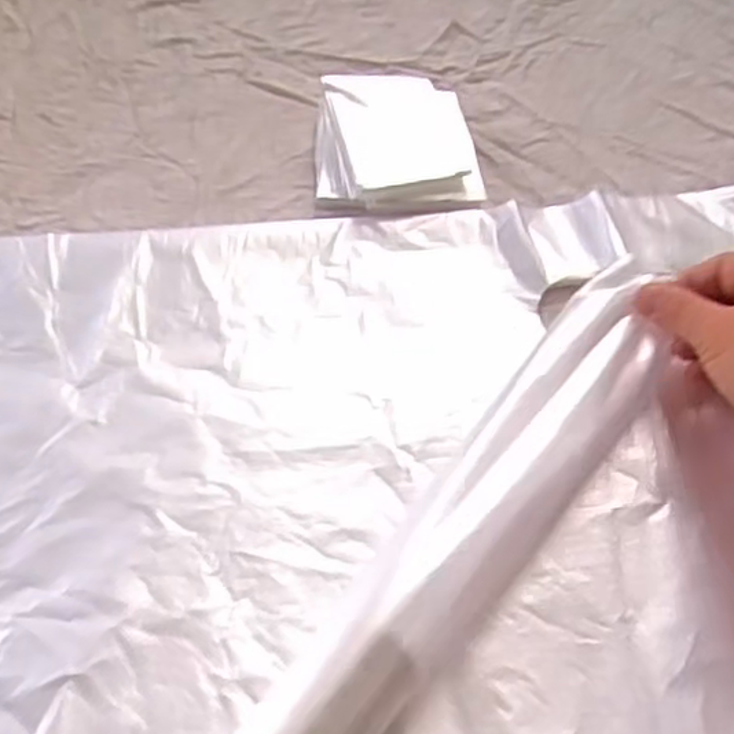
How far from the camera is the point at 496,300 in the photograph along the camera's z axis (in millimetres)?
448

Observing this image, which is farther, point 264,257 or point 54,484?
point 264,257

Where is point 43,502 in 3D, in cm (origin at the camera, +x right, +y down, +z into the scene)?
(-13.8, 5.8, 37.8)

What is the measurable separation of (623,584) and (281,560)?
14.2cm

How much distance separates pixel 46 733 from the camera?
32.8 cm

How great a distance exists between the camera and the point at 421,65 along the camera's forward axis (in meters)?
0.565

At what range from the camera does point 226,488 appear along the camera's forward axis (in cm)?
38.5

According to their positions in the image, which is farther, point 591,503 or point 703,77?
point 703,77

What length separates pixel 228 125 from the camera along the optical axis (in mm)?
529

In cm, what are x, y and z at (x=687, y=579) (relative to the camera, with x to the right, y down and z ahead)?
(13.3, 8.8, 37.0)

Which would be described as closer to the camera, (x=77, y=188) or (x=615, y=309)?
(x=615, y=309)

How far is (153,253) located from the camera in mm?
454

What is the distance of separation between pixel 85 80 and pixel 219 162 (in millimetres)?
112

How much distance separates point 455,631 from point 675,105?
14.48 inches

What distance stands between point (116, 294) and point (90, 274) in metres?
0.019

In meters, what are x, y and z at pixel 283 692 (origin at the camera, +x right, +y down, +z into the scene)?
(-0.030, 0.116, 0.318)

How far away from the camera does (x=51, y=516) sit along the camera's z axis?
37.5 cm

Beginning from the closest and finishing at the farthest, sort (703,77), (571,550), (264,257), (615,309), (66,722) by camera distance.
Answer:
(66,722) → (571,550) → (615,309) → (264,257) → (703,77)

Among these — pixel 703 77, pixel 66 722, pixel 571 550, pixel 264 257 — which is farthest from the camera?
pixel 703 77

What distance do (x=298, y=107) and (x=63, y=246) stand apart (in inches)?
6.72

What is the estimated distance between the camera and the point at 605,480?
15.55 inches

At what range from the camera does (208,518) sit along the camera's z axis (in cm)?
37.8

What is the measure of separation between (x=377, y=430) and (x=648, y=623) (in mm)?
139
